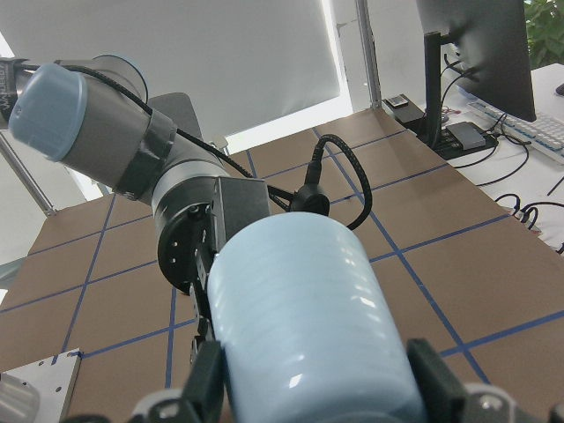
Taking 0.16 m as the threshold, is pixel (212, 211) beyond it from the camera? yes
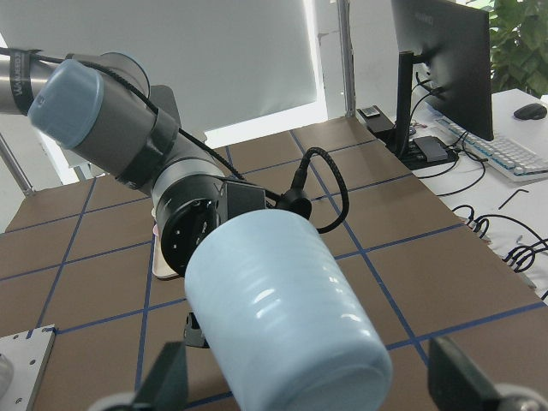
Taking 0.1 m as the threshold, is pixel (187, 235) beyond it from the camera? yes
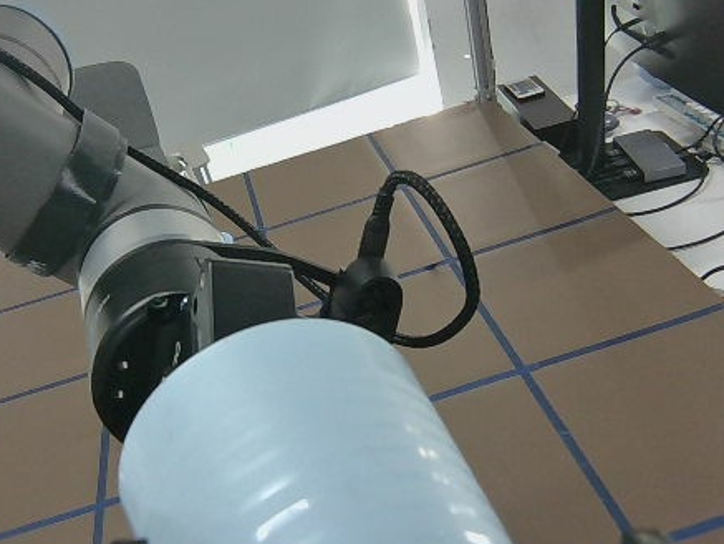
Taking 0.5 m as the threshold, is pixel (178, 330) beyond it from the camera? no
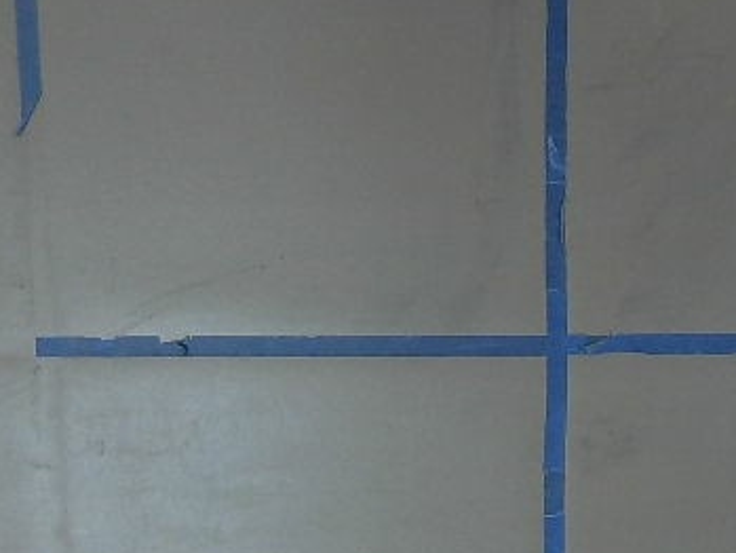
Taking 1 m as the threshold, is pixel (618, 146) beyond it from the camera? no
